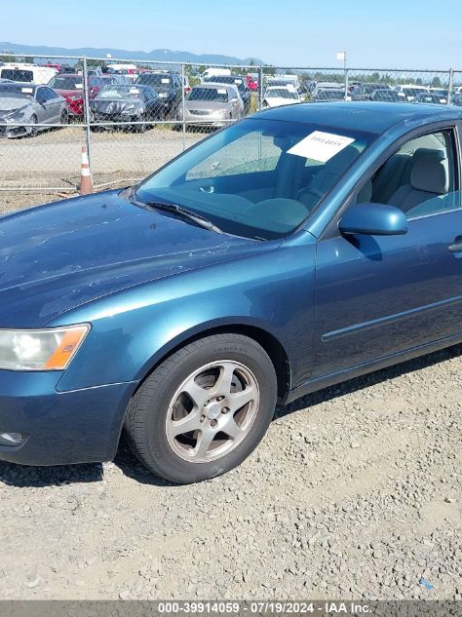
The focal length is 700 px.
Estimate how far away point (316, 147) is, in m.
3.945
